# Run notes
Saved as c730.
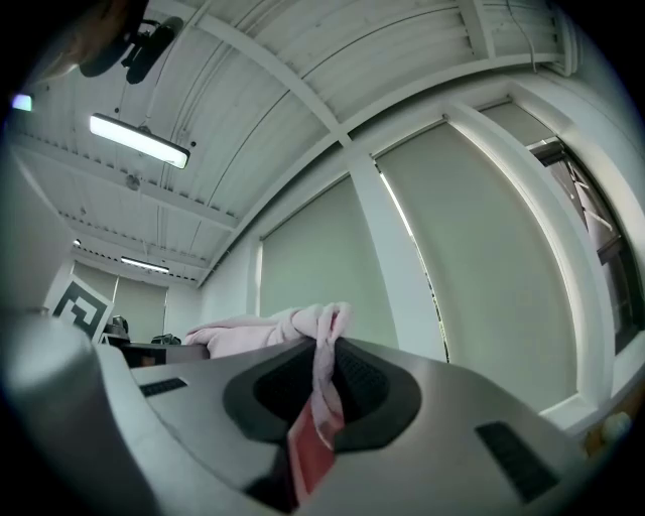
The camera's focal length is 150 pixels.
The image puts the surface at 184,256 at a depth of 2.82 meters.
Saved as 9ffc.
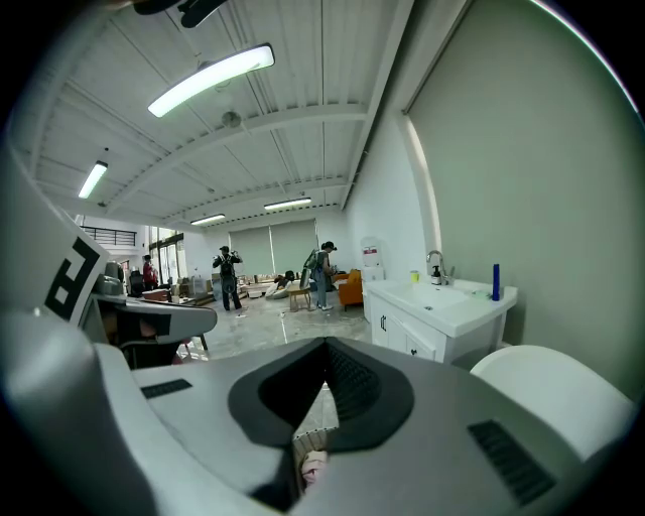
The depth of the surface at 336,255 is 4.66 meters.
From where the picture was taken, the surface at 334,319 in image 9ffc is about 2.60 meters away.
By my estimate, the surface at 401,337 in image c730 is 0.67 meters from the camera.
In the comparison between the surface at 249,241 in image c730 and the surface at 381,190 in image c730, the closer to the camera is the surface at 381,190 in image c730.
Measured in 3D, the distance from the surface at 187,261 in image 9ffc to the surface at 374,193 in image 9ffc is 6.07 meters.
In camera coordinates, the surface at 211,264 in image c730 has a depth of 3.07 meters.
